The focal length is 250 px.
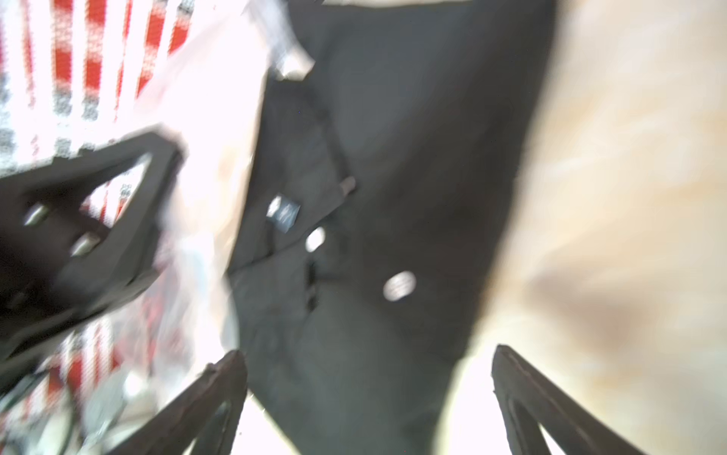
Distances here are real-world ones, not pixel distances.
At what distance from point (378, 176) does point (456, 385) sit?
4.48 inches

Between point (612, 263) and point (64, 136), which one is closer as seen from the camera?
point (612, 263)

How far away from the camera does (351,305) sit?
16.4 centimetres

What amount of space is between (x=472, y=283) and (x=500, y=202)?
1.54 inches

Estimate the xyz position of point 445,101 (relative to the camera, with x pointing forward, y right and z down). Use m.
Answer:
(0.130, 0.041, -0.058)

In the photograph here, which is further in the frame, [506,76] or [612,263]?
[506,76]

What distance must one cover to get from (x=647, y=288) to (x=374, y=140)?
0.434 feet

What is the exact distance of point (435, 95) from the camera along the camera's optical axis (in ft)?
0.434

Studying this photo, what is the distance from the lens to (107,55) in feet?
1.364

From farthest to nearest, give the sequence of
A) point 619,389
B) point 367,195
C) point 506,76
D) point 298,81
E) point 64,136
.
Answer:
1. point 64,136
2. point 298,81
3. point 367,195
4. point 506,76
5. point 619,389

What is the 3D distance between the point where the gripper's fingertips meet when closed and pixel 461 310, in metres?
0.061

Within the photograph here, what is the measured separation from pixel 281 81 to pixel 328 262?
156 mm

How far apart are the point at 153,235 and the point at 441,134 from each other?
17.4 cm

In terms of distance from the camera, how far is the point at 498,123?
0.395 feet

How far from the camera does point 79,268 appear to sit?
0.124m

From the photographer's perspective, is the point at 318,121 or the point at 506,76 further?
the point at 318,121

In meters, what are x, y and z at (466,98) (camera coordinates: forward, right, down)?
(0.125, 0.050, -0.058)

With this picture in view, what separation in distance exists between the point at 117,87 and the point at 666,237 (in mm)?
683

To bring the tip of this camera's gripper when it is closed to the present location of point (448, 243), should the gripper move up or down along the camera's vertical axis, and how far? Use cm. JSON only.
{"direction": "up", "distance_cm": 4.1}

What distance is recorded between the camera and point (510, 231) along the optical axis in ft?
0.396

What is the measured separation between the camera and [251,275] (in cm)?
23.5

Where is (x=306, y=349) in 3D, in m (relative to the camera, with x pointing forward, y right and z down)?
(0.187, -0.043, 0.086)

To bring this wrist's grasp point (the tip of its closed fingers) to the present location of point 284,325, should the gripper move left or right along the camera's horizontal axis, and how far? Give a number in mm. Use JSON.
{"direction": "left", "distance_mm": 65}

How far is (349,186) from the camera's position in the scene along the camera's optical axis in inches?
6.45

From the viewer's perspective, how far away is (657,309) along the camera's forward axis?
0.090 metres

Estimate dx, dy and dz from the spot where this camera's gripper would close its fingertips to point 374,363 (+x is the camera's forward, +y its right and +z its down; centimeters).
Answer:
(6.0, 0.5, 2.9)

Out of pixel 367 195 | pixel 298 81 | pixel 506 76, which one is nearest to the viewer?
pixel 506 76
